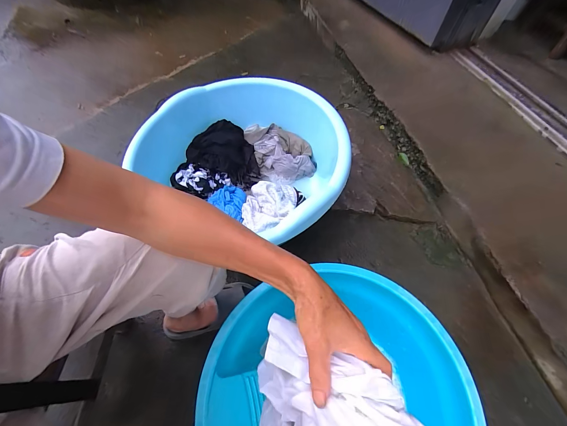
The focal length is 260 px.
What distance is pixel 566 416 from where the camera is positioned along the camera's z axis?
1.819 ft

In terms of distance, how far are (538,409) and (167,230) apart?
841 millimetres

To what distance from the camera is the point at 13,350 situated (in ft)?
1.174

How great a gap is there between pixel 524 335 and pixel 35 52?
2.285m

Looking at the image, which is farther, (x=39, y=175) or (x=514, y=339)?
(x=514, y=339)

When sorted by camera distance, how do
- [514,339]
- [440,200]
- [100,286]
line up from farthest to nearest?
[440,200] > [514,339] > [100,286]

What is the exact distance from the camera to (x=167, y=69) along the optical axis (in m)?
1.292

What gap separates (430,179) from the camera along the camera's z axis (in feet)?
2.799

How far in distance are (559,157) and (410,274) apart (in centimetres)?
58.9

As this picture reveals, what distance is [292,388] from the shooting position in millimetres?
298

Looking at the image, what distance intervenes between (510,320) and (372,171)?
540 mm

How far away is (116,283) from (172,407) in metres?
0.474

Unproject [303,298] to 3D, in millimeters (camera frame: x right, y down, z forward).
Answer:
(22, 92, 282)

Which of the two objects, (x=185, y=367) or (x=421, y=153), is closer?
(x=185, y=367)

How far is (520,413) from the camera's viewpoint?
0.580m

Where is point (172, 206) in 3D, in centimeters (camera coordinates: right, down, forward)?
(-12.6, -0.8, 29.8)

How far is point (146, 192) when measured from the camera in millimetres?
295

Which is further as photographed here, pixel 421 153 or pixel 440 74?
pixel 440 74

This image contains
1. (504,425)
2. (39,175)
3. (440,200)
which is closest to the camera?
(39,175)

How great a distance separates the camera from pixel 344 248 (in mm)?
757

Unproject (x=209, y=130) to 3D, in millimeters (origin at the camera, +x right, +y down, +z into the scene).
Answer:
(-239, -266, 850)

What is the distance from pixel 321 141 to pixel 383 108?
1.355 feet

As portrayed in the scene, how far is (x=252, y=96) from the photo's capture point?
0.827 meters
